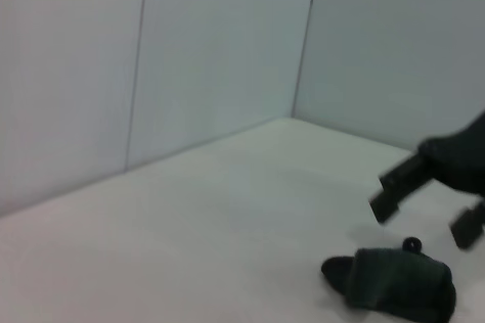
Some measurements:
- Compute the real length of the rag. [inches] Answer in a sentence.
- The longest side of the rag is approximately 4.0 inches.
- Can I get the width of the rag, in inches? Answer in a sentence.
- The true width of the rag is 1.9 inches.
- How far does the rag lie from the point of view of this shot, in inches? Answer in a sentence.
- The camera is separated from the rag by 18.0 inches.
